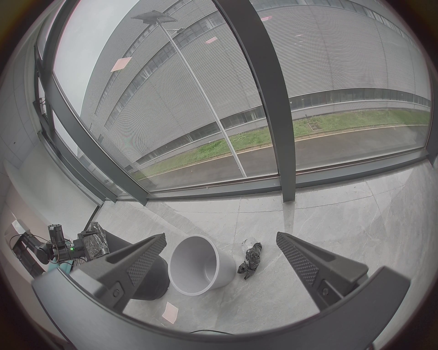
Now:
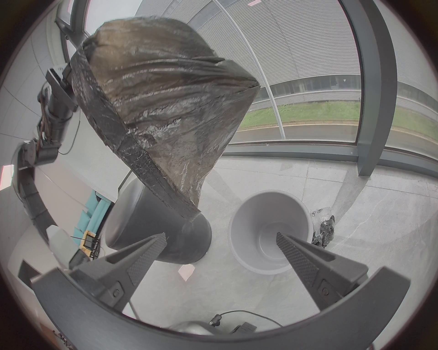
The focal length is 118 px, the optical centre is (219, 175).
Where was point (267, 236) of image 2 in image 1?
[211, 266]
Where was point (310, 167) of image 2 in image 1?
[241, 203]
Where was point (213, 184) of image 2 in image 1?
[167, 227]
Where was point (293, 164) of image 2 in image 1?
[228, 202]
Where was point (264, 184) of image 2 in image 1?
[206, 222]
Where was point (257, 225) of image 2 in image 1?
[199, 259]
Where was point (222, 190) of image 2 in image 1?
[174, 231]
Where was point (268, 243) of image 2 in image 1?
[213, 272]
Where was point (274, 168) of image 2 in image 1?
[213, 207]
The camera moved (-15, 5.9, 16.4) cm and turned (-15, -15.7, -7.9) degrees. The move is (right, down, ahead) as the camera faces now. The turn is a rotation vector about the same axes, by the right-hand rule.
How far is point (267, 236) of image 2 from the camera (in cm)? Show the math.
Same point in image 1: (211, 266)
Lens distortion: too large to triangulate
Depth ≈ 46.7 cm
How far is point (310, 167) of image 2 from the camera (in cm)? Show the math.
Same point in image 1: (241, 203)
Lens distortion: too large to triangulate
Depth ≈ 51.1 cm
